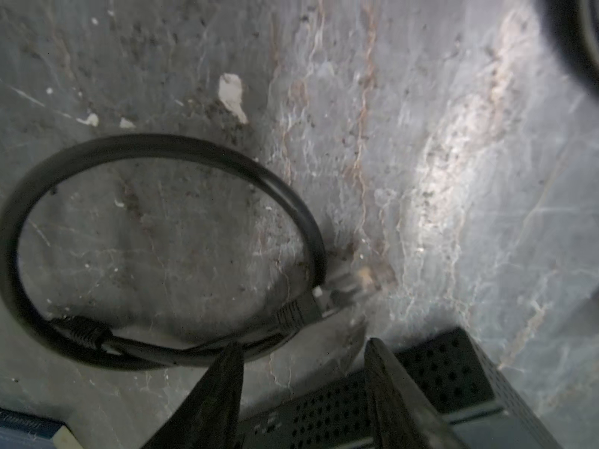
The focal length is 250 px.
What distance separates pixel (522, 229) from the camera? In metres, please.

approximately 0.075 metres

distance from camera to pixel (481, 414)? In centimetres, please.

approximately 7.7 centimetres

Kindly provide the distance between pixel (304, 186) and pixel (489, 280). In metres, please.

approximately 0.069 metres

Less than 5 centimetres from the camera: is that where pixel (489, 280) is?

no

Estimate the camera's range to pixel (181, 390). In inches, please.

approximately 5.8 inches

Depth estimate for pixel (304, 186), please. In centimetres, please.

approximately 8.1 centimetres

